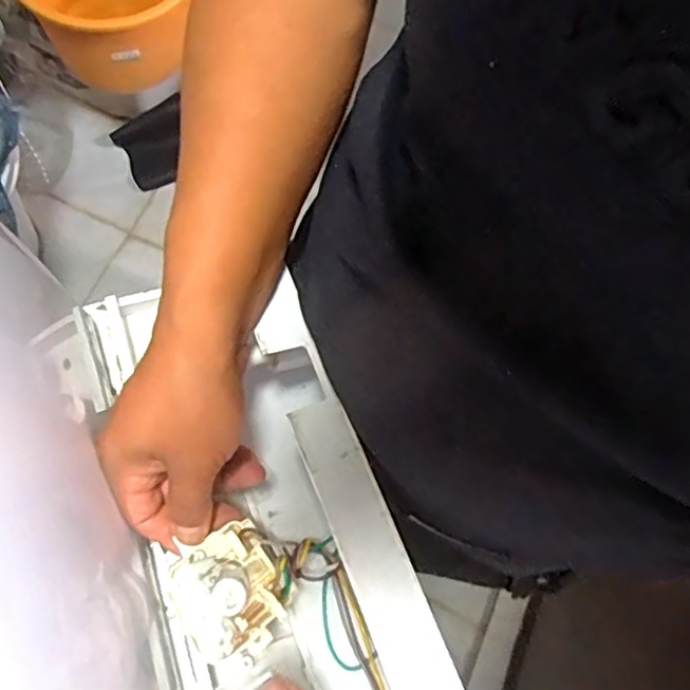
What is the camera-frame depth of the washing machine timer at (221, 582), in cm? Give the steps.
Opposite edges: (228, 522), (228, 659)
Actual span across the view ≈ 7.5 cm
Span in the image = 659 − 522 = 137 px
Focal length ≈ 650 px
Distance = focal length × actual span / span in the image = 650 × 7.5 / 137 = 35.6 cm
